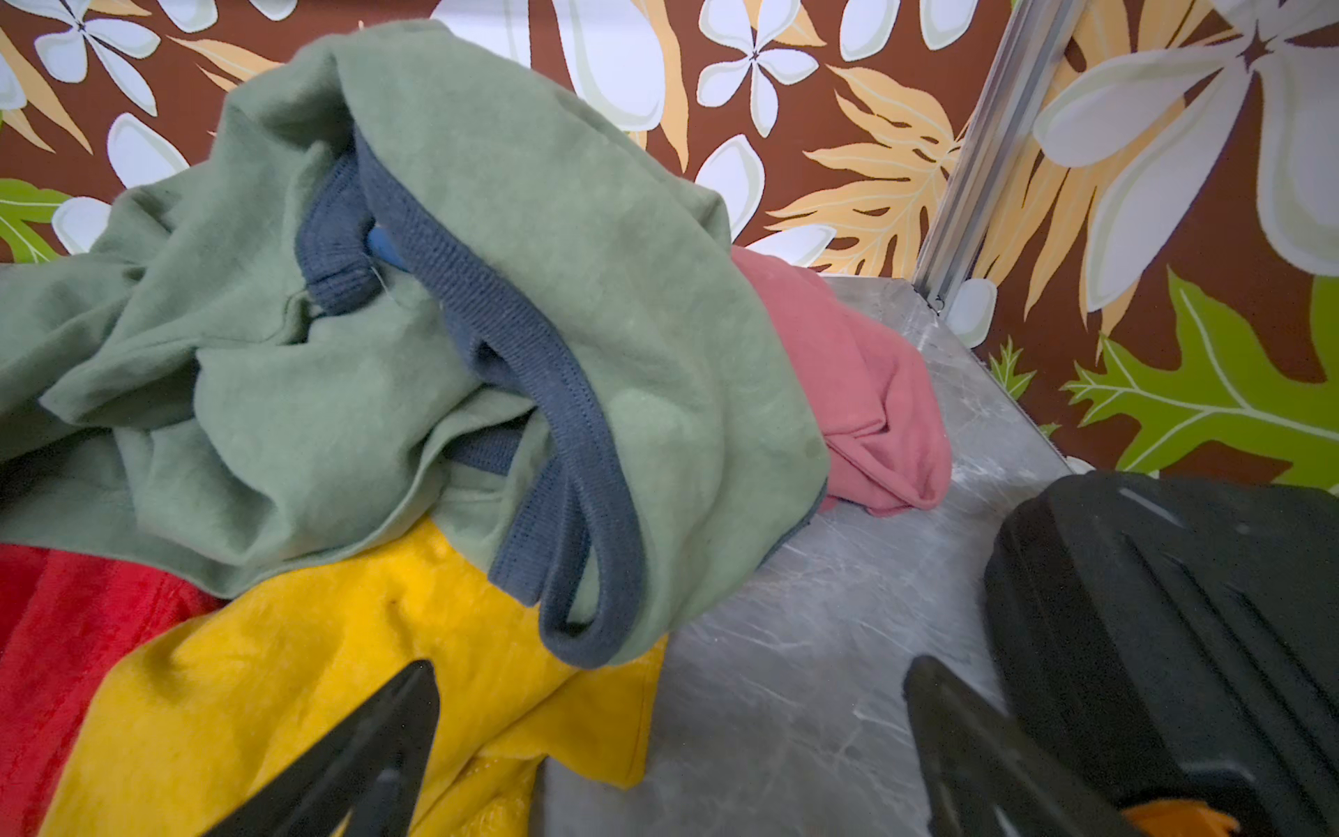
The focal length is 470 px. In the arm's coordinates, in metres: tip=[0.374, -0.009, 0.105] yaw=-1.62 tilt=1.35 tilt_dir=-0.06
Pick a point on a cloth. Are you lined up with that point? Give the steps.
Cloth: pixel (220, 702)
Where the gripper would land, going straight down: (654, 818)
Offset right in the image ≈ -0.112 m
Offset up in the image ≈ 0.010 m
Image right, in the arm's axes = (cos(yaw), sin(yaw)) = (cos(-1.62), sin(-1.62)) = (-0.049, -0.999)
Image up, in the arm's axes = (-sin(yaw), cos(yaw)) = (0.999, -0.049)
Move = offset right * image right + offset up * image up = -0.112 * (-0.049, -0.999) + 0.010 * (0.999, -0.049) = (0.015, 0.111) m
Target = tip + move = (0.374, -0.009) + (0.015, 0.111) = (0.389, 0.102) m
Length of the move = sqrt(0.015^2 + 0.111^2) = 0.112 m
Lined up (within 0.02 m)? 0.112 >= 0.02, so no
